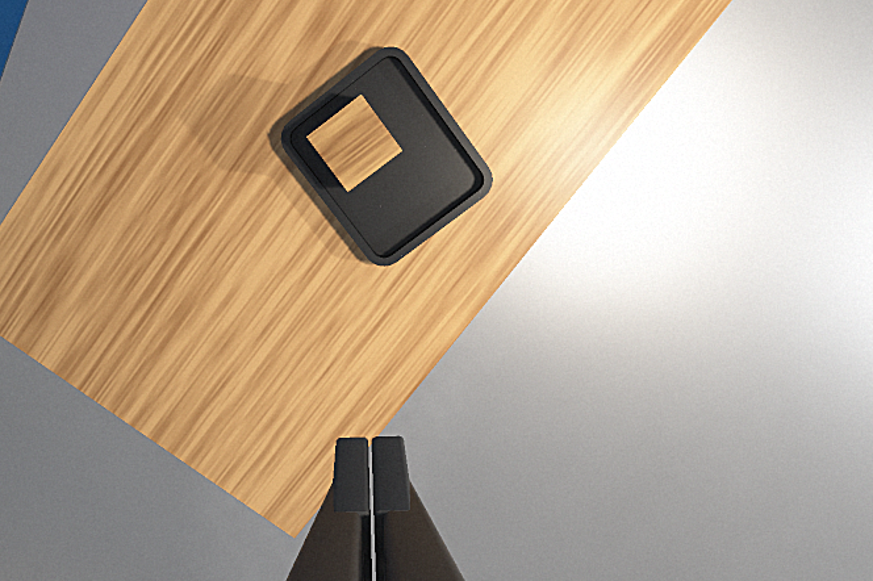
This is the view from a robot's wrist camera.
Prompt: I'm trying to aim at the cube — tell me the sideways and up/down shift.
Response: Just 0.6 cm left and 7.8 cm up.

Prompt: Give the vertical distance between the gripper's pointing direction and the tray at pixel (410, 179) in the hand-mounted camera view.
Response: 5.6 cm up in the wrist view.

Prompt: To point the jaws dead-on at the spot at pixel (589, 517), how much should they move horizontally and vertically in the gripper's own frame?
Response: Correction is 15.3 cm right and 17.2 cm down.

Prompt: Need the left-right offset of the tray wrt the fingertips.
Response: Should be 2.8 cm right.

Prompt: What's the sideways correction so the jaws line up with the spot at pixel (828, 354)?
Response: 30.0 cm right.

